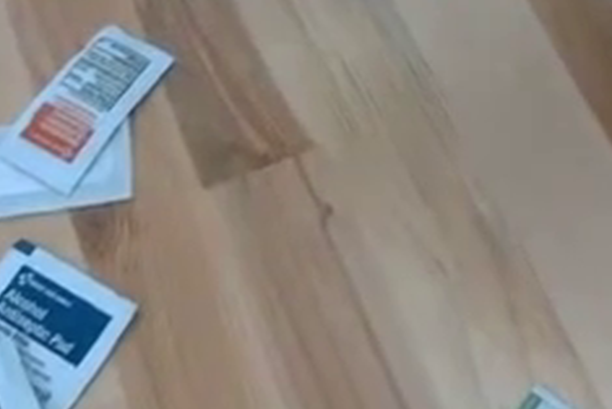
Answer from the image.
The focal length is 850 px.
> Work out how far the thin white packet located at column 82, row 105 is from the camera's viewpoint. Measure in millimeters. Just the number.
290
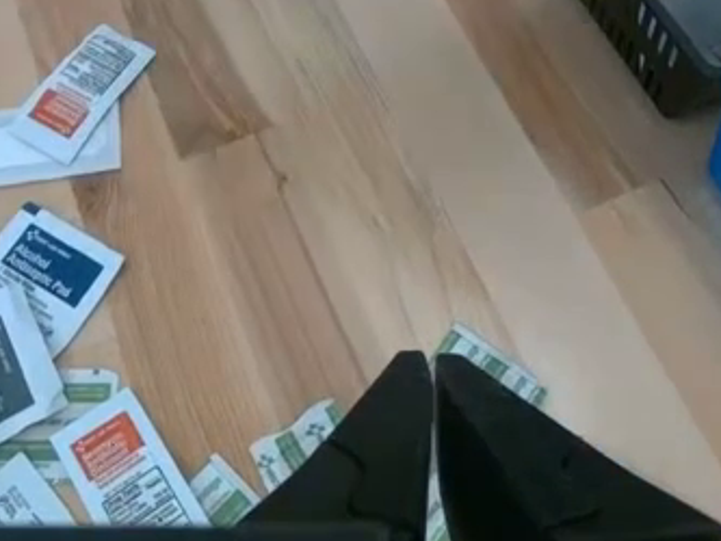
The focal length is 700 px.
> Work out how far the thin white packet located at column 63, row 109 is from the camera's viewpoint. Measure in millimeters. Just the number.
290
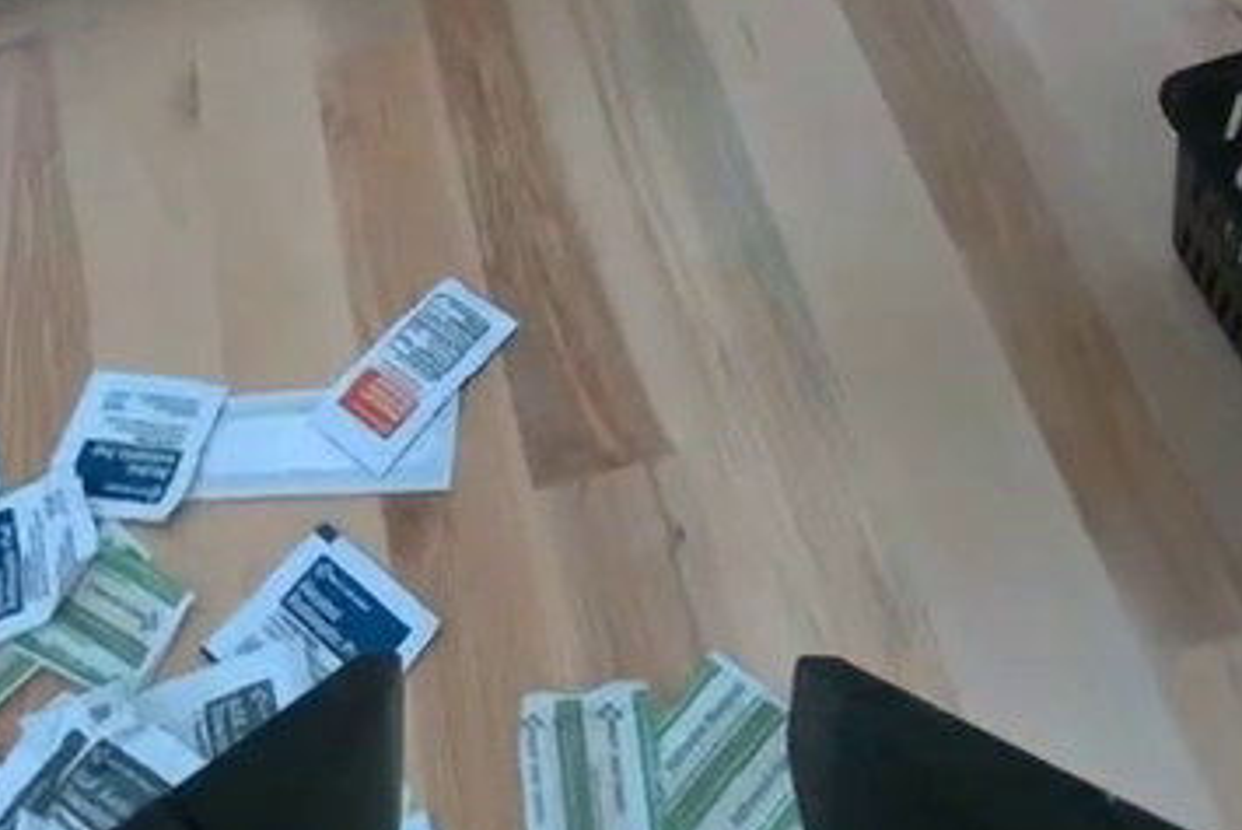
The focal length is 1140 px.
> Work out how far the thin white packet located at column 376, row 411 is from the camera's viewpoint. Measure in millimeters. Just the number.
338
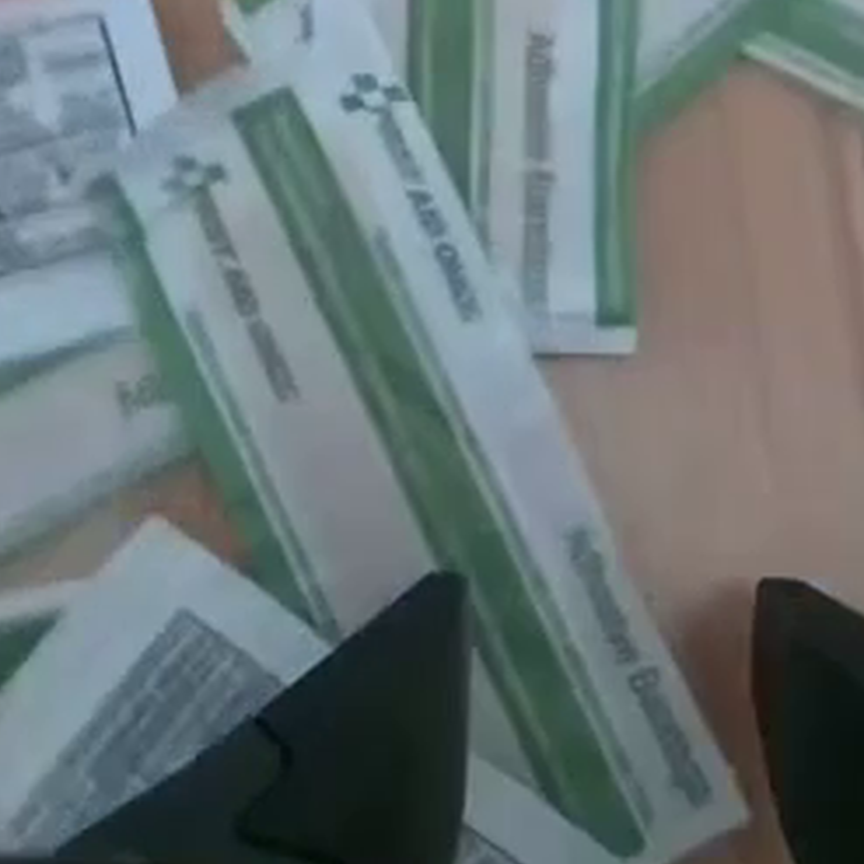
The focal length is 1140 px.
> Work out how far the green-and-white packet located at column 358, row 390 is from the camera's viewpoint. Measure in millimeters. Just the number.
113
